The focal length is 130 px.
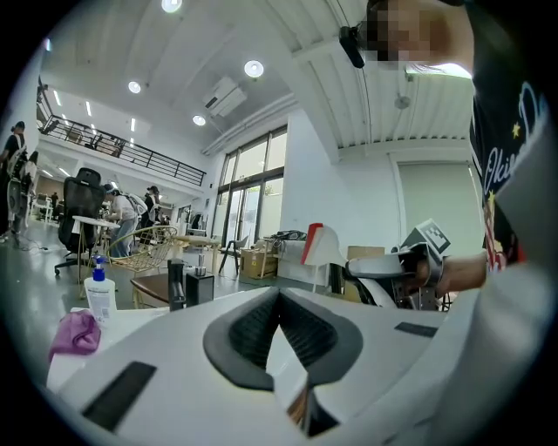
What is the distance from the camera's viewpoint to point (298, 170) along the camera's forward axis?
2.895 meters

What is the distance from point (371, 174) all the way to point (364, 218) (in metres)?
0.827

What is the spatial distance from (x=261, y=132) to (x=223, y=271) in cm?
465.2

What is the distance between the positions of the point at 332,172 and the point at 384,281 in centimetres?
268.6

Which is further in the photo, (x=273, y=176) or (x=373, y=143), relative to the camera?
(x=273, y=176)

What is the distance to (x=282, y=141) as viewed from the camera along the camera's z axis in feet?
12.489

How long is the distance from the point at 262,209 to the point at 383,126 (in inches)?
131.02

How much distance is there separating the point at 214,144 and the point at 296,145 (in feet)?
13.480

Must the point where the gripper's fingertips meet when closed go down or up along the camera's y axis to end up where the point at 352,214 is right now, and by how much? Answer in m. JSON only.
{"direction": "up", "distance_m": 0.127}

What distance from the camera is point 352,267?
0.562 ft

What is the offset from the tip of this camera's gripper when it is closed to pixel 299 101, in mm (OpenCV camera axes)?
(255, -1460, 1134)

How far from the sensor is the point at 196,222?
183.04 inches

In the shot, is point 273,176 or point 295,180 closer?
point 295,180

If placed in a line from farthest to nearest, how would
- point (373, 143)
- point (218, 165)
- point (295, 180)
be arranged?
point (218, 165)
point (295, 180)
point (373, 143)

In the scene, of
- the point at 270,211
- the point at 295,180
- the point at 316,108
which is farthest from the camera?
the point at 270,211

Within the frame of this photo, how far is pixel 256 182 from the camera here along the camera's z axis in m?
4.031

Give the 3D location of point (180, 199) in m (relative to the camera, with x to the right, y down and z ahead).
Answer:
(-5.004, -0.976, 5.804)

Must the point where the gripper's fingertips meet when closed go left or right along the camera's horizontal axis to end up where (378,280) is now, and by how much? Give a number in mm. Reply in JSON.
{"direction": "right", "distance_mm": 147}

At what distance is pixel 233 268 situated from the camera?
267.1 centimetres

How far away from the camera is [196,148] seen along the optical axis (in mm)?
5240

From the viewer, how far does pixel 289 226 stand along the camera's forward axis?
9.122 feet

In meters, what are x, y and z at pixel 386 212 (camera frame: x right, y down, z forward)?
(1.817, -0.112, 1.812)

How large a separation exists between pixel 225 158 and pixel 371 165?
225.66 inches

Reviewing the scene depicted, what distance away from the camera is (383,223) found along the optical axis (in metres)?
1.822

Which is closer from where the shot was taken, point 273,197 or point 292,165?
point 292,165

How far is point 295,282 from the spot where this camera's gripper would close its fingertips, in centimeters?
231.5

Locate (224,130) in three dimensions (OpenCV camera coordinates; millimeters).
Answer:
(-2209, -3713, 4646)
